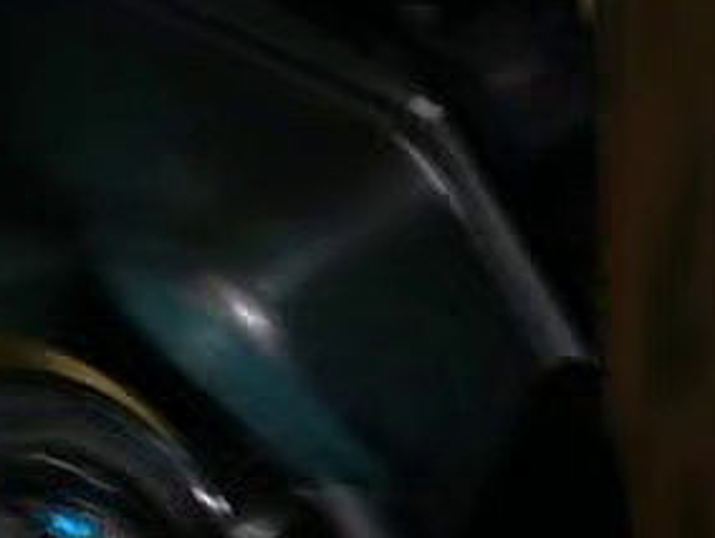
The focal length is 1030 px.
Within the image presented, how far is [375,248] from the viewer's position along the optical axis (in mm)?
701

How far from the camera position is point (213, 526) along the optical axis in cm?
48.8

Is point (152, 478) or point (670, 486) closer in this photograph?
point (670, 486)

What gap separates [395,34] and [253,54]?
0.525 ft

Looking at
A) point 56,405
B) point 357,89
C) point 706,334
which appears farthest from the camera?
point 357,89

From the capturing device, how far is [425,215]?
2.276 feet

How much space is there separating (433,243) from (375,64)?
0.434ft

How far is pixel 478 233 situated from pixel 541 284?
55mm

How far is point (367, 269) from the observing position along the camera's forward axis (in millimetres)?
705

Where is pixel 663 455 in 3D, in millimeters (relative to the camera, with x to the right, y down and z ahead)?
(21, 13, 69)

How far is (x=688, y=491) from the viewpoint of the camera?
0.065m

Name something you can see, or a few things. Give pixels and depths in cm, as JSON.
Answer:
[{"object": "plate", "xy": [706, 251], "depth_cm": 6.5}]

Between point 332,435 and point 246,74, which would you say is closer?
point 246,74

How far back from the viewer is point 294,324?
0.720 metres

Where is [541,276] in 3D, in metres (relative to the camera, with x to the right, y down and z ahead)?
(0.123, 0.004, 0.679)

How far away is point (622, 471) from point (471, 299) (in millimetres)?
614

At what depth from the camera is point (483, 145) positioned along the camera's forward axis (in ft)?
2.402

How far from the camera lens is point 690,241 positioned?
0.068 meters
